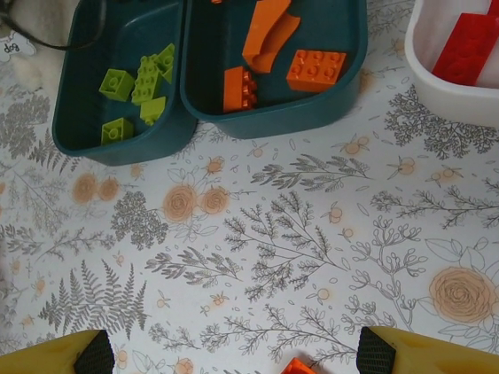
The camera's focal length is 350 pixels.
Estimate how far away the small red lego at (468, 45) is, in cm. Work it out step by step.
Physical span ≈ 3.2 cm
Edge pixels: (450, 36), (489, 55)
Span in pixels = √((489 − 450)² + (55 − 36)²) = 43 px
Depth = focal length × physical span / span in pixels = 350 × 3.2 / 43 = 26.0 cm
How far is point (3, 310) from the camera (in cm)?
43.7
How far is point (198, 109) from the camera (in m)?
0.33
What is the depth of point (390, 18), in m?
0.33
